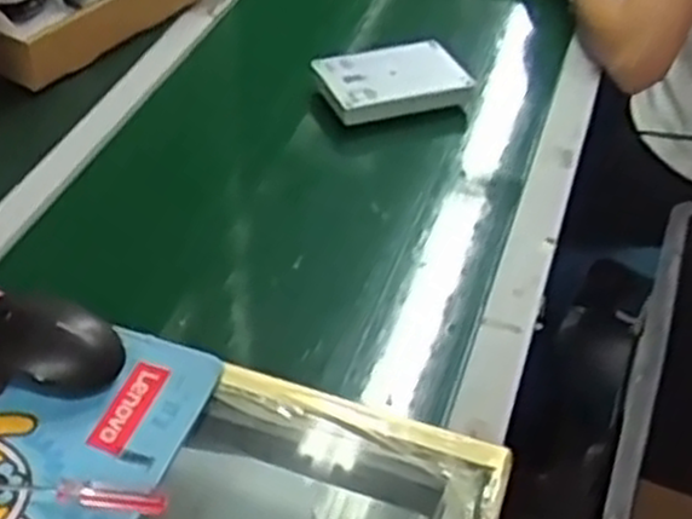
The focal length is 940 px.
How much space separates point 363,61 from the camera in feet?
3.381

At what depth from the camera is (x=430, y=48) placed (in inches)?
40.31

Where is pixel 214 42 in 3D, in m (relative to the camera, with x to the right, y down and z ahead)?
(-0.176, -0.290, 1.258)

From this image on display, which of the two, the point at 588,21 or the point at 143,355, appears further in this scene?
the point at 588,21

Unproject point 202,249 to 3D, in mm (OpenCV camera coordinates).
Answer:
(-251, -17, 1631)

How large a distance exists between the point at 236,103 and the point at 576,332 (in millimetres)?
841

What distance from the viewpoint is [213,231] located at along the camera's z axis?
1590mm

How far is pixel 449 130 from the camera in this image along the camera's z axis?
40.31 inches

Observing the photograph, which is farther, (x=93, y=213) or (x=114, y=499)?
(x=93, y=213)

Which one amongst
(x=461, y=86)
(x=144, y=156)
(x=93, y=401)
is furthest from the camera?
(x=144, y=156)

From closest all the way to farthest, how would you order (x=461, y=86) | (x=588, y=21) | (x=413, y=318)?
(x=413, y=318)
(x=461, y=86)
(x=588, y=21)

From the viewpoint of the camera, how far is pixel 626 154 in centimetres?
125.4

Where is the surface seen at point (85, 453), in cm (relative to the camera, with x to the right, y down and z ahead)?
(-14.1, 10.5, 49.8)

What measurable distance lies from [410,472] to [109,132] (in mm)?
860

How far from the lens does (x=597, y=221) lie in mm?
1377

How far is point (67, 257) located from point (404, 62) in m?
0.913

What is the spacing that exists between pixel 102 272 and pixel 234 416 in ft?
4.044

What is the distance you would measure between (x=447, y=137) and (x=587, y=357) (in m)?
0.892

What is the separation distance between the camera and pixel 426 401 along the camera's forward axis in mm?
698

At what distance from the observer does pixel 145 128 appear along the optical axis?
1463 millimetres

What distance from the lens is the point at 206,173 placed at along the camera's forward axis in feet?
4.909

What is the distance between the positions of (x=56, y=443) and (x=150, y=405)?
0.059 metres

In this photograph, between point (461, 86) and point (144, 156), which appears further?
point (144, 156)
